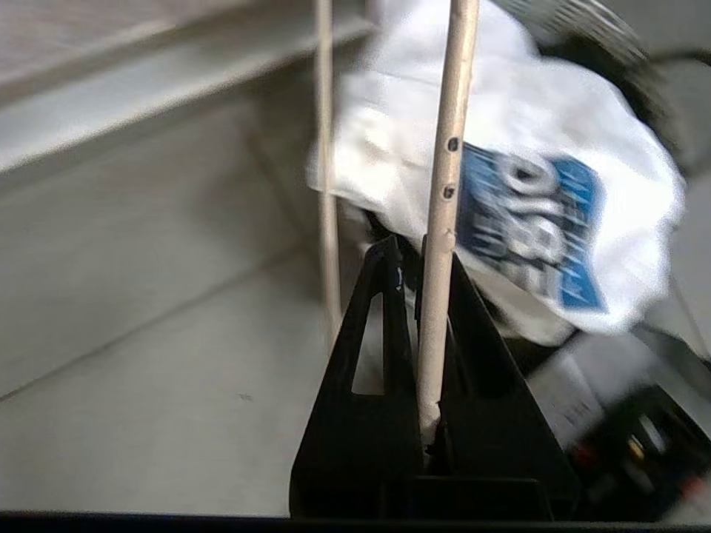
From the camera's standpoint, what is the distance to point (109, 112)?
0.608 meters

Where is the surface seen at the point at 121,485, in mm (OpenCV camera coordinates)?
(-330, 309, 680)

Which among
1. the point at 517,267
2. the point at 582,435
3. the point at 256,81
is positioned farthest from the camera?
the point at 256,81

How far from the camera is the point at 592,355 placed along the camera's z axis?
576mm

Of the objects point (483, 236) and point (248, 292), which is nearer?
point (483, 236)

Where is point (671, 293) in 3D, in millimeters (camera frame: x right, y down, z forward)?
(612, 52, 919)

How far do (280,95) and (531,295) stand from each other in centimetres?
54.0

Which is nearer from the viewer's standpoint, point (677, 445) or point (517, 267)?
point (517, 267)

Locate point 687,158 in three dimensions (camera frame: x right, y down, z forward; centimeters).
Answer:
(34.8, -11.3, 49.7)

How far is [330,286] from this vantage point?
762 mm

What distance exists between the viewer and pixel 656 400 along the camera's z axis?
596 millimetres

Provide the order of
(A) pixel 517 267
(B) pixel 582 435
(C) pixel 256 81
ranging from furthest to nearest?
(C) pixel 256 81 > (B) pixel 582 435 > (A) pixel 517 267

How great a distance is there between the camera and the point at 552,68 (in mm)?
407

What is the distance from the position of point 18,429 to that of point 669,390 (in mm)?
858

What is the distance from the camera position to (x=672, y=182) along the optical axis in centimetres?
44.7

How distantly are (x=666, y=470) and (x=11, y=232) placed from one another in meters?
0.884

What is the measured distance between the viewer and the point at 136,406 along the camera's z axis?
2.257 feet

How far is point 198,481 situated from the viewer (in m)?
0.708

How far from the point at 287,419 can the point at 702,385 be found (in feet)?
1.900

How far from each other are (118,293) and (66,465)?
0.245 metres

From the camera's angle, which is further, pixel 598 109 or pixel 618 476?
pixel 618 476

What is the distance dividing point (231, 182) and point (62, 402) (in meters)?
0.387

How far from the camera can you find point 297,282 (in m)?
0.751
